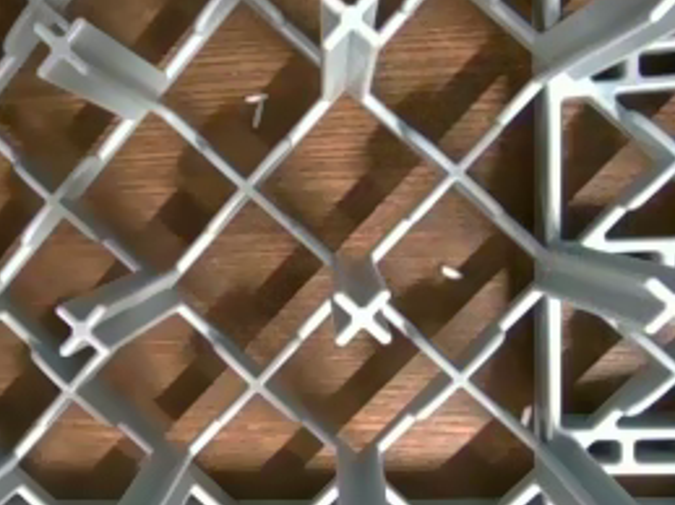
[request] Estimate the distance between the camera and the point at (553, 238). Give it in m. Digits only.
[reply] 0.250
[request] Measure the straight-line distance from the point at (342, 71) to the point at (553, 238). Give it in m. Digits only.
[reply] 0.083
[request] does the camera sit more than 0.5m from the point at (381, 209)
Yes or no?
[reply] No
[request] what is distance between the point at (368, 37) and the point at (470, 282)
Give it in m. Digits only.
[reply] 0.109
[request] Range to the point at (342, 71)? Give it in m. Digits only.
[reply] 0.203
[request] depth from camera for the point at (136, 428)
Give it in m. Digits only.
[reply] 0.251
